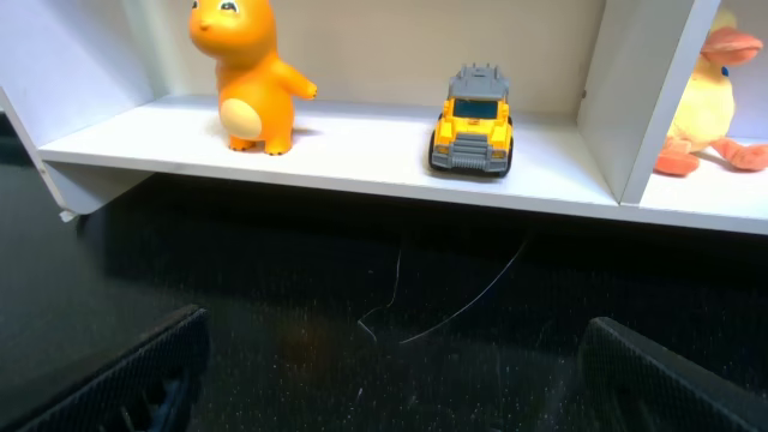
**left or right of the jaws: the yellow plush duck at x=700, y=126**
right

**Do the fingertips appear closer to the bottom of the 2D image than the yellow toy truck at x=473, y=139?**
yes

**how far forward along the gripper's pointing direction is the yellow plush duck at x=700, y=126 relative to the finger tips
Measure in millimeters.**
244 millimeters

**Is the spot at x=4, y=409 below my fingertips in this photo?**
yes

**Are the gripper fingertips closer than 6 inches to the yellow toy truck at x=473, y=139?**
no

